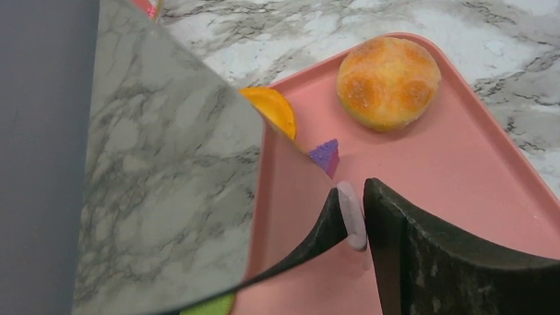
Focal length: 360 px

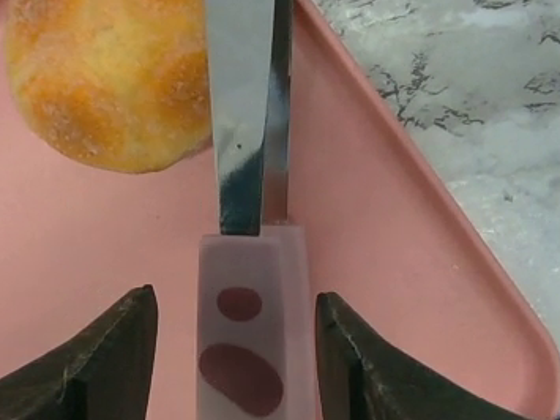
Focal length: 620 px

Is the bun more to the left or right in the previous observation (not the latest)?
right

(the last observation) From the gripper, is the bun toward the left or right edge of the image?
left

